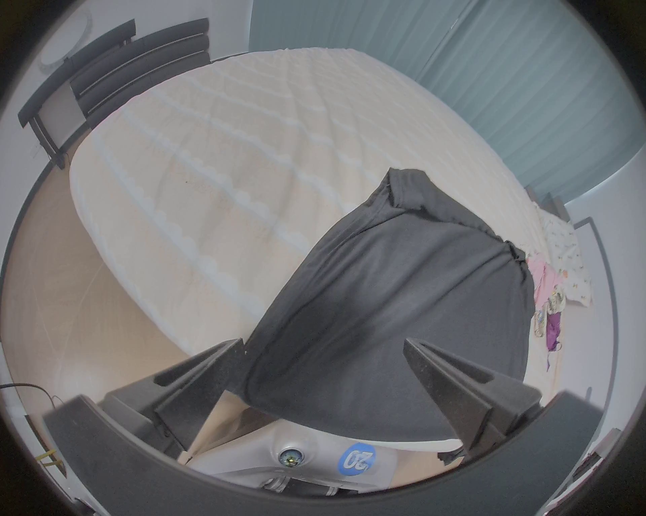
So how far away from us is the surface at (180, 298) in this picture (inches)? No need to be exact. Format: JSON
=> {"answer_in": 5}
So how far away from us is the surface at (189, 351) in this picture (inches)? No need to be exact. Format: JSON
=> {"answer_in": 5}
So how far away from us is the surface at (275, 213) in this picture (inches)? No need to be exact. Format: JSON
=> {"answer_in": 7}
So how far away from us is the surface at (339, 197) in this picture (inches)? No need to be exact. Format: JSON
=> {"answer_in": 8}
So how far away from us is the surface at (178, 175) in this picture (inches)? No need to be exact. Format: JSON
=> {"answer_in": 6}
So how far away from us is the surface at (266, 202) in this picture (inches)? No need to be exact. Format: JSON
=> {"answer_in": 7}
